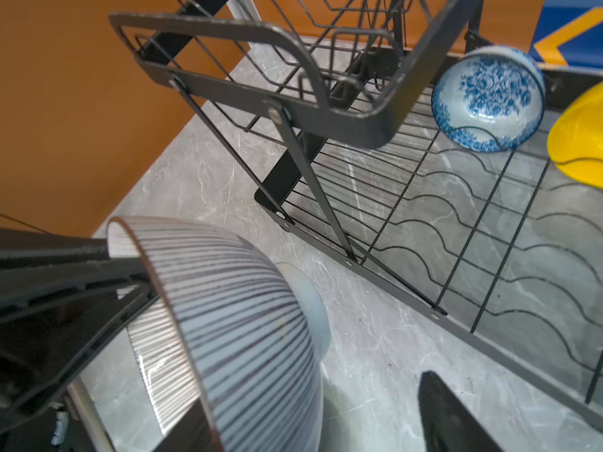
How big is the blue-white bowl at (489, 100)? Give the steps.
True span ≈ 11.3 cm
Edges: (458, 61), (526, 140)
Apparent span = √((526 - 458)² + (140 - 61)²) = 104 px
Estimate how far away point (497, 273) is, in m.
0.288
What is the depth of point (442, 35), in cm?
11.4
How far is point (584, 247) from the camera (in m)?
0.276
